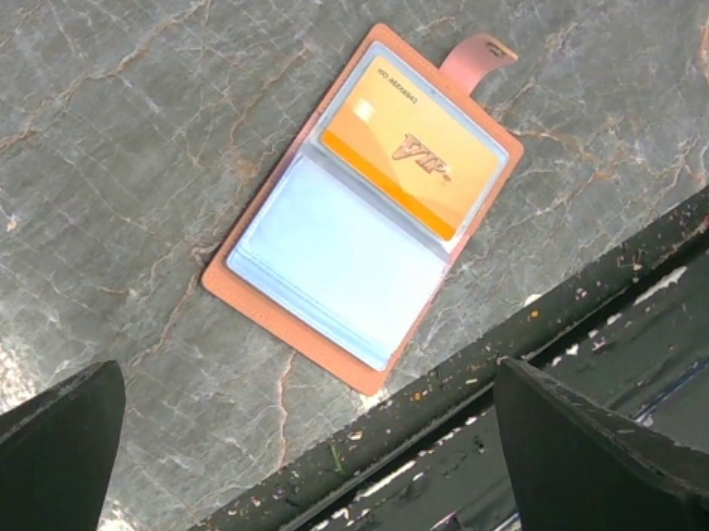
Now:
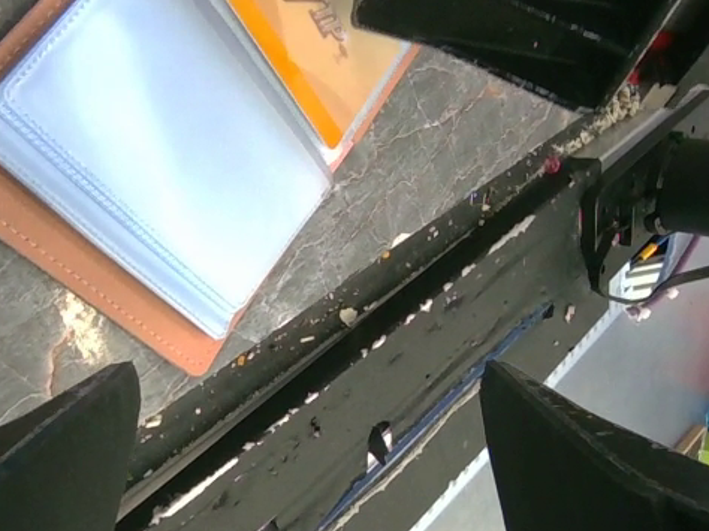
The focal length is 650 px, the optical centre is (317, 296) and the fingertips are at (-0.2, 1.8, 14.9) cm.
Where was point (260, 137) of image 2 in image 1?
[393, 244]
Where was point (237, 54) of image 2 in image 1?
[367, 199]
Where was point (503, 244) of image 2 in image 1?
[651, 295]
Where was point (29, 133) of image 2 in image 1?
[255, 261]
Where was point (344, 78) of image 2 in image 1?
[451, 194]
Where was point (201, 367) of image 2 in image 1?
[373, 391]
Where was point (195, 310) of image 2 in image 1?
[360, 351]
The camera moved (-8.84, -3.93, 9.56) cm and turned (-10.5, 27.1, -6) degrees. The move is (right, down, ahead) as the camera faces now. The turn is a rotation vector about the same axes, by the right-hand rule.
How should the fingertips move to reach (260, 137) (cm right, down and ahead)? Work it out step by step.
Match in image 1: (393, 244)
Lens distortion: small
Corrected for the turn = (393, 244) rotated by (10.5, -27.1, 6) degrees = (84, 104)
Shift in x = 84 - 260 = -176 px
Pixels from centre = 84 - 317 = -233 px
Depth = (focal length * move right - pixels from centre * move ahead) / shift = (650 * (-8.84) - (-233) * 9.56) / (-176) = (-5746 - (-2227.48)) / (-176) = -3518.52 / (-176) = 20.0 cm
Right of the camera = (x - centre x) * depth / focal length = (260 - 317) * 20.0 / 650 = -1.8 cm
Down from the camera = (y - centre y) * depth / focal length = (137 - 296) * 20.0 / 650 = -4.9 cm
Offset = (right, down, depth) - fingertips = (-1.8, -4.9, 20.0) - (-0.2, 1.8, 14.9) = (-1.6, -6.7, 5.1) cm
Between the fingers? no
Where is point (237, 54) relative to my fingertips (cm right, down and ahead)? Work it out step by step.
Match in image 1: (367, 199)
Lens distortion: small
Corrected for the turn = (367, 199) rotated by (10.5, -27.1, 6) degrees = (58, 46)
Shift in x = 58 - 237 = -179 px
Pixels from centre = 58 - 317 = -259 px
Depth = (focal length * move right - pixels from centre * move ahead) / shift = (650 * (-8.84) - (-259) * 9.56) / (-179) = (-5746 - (-2476.04)) / (-179) = -3269.96 / (-179) = 18.3 cm
Right of the camera = (x - centre x) * depth / focal length = (237 - 317) * 18.3 / 650 = -2.3 cm
Down from the camera = (y - centre y) * depth / focal length = (54 - 296) * 18.3 / 650 = -6.8 cm
Offset = (right, down, depth) - fingertips = (-2.3, -6.8, 18.3) - (-0.2, 1.8, 14.9) = (-2.1, -8.6, 3.4) cm
Between the fingers? no
